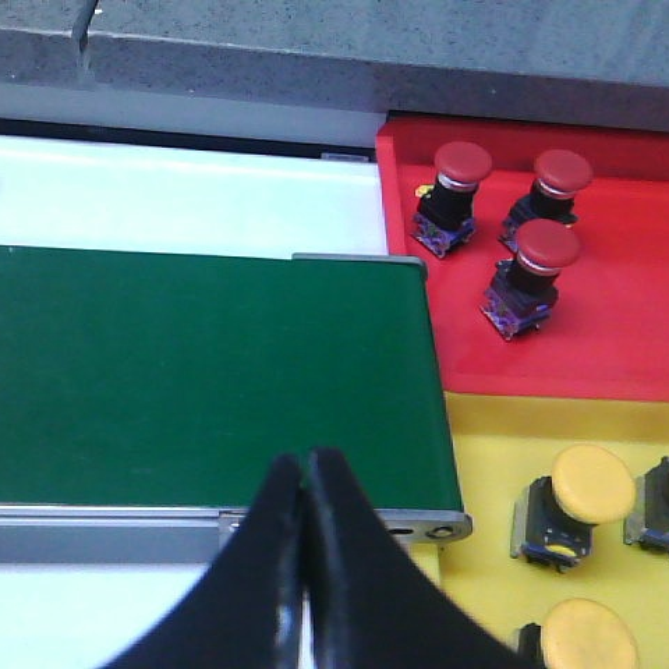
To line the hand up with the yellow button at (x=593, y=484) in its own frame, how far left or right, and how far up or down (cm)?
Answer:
Right: 12.6 cm; down: 10.8 cm.
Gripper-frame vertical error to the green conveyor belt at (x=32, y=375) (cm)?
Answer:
Down: 7.1 cm.
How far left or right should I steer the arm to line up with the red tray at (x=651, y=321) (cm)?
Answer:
Right: 23.3 cm.
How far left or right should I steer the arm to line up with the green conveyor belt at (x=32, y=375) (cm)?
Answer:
Left: 13.4 cm.
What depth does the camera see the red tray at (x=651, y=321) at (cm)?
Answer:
About 47.3 cm.
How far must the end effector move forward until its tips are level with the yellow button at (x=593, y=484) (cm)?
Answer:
About 16.7 cm.
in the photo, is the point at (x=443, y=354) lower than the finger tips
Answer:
No.
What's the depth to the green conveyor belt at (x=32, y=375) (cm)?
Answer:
About 33.1 cm.
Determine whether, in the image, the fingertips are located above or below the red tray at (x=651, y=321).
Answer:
Below.
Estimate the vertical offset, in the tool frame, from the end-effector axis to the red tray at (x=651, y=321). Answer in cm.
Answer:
Down: 9.7 cm.
